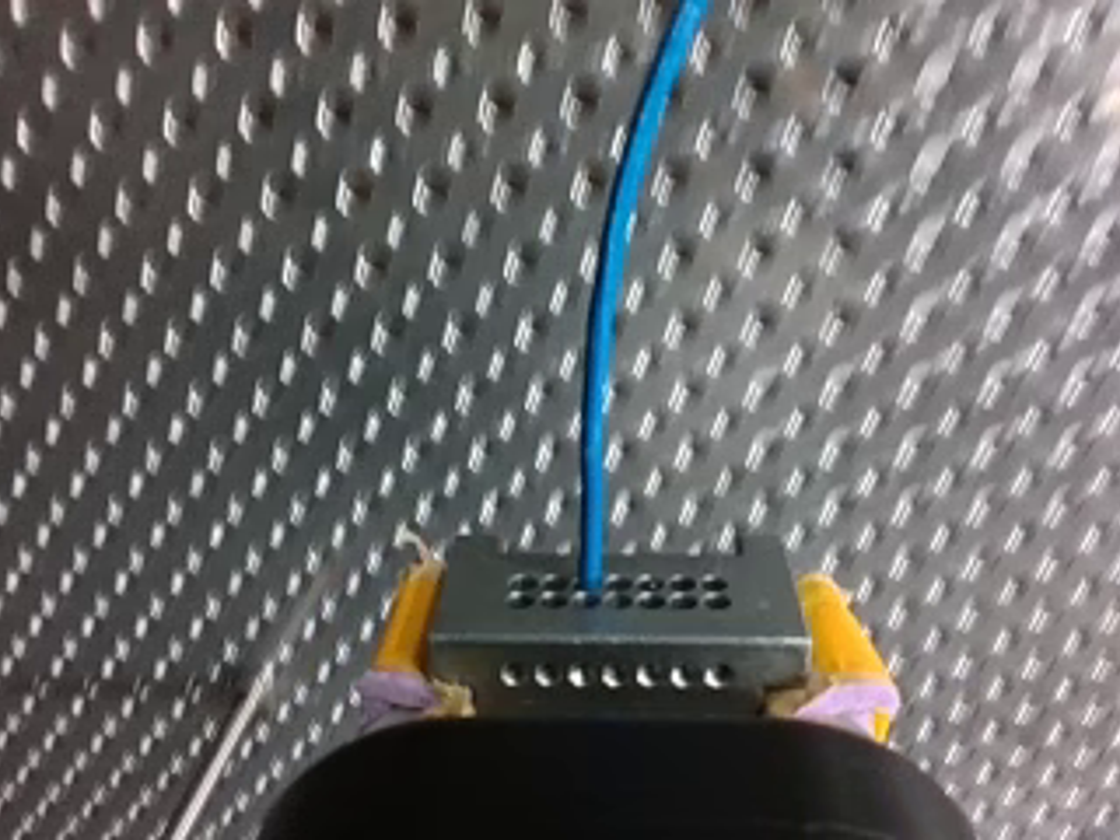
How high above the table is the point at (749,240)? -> It's 0.0 inches up.
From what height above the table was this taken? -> It's 9.7 inches up.
